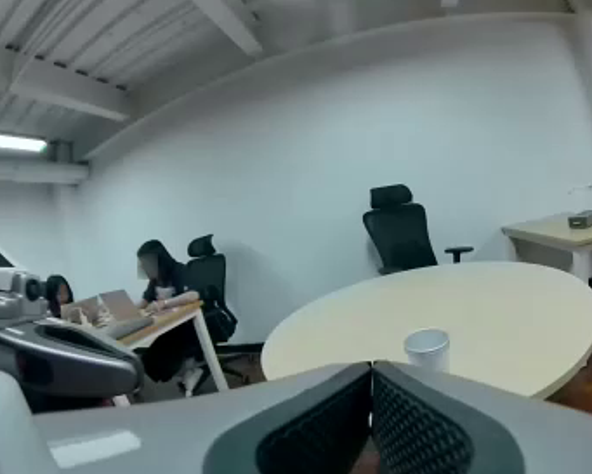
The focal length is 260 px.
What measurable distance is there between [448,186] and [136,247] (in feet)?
9.833

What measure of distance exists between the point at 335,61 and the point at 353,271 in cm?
164.6

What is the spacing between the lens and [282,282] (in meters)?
2.162

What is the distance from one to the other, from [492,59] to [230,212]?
243.9 cm

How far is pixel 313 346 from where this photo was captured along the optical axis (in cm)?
63.2

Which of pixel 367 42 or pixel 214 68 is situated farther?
pixel 214 68

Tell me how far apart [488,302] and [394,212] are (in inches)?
48.80

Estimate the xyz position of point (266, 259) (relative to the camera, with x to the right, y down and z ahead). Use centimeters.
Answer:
(-24.2, 18.2, 218.6)

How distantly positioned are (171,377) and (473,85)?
2952 millimetres

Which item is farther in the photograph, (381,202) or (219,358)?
(219,358)

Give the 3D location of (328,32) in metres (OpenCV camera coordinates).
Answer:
(0.160, -1.596, 1.748)

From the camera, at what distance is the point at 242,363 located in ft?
7.066

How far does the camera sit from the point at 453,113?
1.542 m

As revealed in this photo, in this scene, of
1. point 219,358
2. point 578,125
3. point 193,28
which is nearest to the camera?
point 578,125

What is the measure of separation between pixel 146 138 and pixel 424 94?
2.581 meters

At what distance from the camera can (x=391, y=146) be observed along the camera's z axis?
1.739 metres

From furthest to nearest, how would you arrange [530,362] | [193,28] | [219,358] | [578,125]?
1. [219,358]
2. [193,28]
3. [578,125]
4. [530,362]

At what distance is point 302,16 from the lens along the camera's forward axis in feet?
5.911

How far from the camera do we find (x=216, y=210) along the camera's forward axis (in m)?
2.307

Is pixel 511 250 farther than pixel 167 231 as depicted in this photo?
No

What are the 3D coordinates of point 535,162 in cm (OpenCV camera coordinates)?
(171.2, -58.1, 134.6)

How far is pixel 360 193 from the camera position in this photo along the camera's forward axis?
1860 mm

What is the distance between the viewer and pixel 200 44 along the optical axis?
2.097 metres
